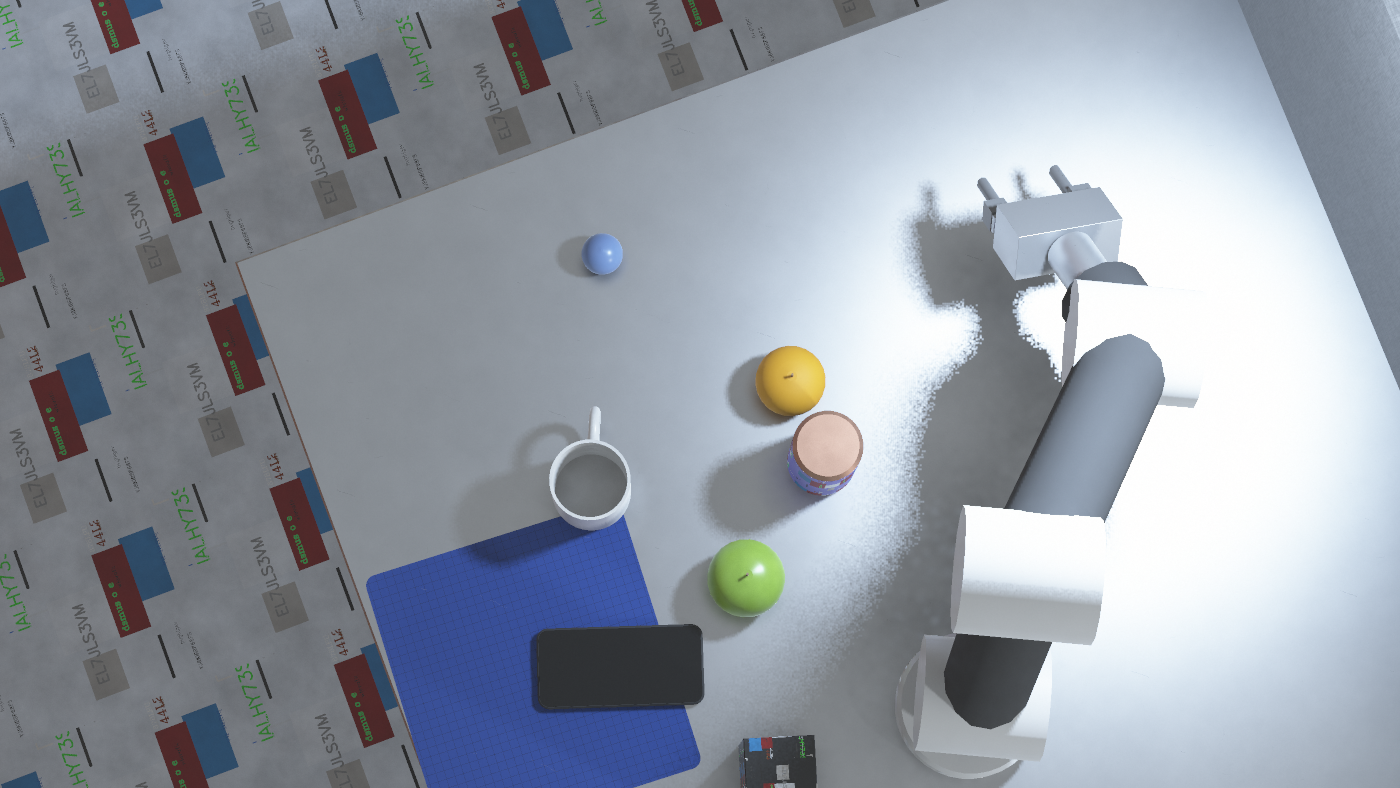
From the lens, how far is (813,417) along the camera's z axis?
3054mm

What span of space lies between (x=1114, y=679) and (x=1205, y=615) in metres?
0.107

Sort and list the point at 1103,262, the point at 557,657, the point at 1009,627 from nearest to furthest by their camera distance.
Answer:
the point at 1009,627 < the point at 1103,262 < the point at 557,657

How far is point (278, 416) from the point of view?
3957 mm

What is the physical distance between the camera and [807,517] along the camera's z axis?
124.54 inches

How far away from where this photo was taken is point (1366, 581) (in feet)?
10.376

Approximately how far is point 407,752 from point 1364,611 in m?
1.249

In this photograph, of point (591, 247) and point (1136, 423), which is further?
point (591, 247)

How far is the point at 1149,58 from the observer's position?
10.611ft

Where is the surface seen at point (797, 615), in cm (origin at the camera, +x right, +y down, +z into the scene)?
(9.3, 21.1, 314.9)

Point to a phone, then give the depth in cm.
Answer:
(620, 666), 313.1 cm

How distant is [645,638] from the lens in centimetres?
313.6

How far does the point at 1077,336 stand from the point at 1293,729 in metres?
0.520

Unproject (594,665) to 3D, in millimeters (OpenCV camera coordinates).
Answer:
(-100, 257, 3131)

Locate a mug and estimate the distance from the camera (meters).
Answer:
[590, 481], 3.161 meters

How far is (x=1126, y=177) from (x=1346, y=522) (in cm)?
39.5

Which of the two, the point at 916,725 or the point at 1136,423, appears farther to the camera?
the point at 916,725

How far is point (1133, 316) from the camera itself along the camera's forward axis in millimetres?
2866

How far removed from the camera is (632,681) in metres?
3.129
